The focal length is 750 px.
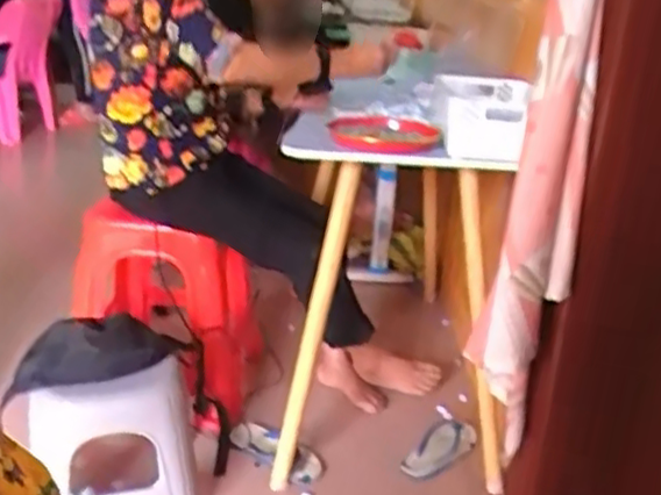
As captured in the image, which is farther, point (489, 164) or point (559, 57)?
point (489, 164)

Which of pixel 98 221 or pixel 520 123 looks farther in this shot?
pixel 98 221

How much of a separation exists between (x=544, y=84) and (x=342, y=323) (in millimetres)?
737

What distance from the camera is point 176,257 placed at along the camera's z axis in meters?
1.61

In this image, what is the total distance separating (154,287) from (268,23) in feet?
3.00

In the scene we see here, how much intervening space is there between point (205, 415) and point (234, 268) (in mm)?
335

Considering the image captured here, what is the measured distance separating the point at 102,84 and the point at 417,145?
65.8cm

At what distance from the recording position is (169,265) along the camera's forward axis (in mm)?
1629

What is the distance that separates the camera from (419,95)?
1793 mm

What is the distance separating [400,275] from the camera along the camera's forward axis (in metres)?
2.48

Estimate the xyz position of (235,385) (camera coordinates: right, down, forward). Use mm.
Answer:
(-218, 318, 1736)

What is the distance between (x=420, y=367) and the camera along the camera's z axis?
6.393 feet

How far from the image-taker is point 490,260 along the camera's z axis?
1.39m

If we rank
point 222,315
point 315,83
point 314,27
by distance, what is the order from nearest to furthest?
point 315,83
point 222,315
point 314,27

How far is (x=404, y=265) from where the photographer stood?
2475 millimetres

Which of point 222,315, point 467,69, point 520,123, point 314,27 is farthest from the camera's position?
point 314,27

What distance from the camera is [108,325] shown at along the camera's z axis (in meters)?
1.40

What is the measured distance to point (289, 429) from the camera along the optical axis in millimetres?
1544

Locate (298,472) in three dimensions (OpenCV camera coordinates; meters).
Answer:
(-0.069, 0.487, 1.621)

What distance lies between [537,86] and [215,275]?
2.510 ft

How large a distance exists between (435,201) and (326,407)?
622 millimetres

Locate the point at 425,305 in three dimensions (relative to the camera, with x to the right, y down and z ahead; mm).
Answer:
(299, 182, 2341)
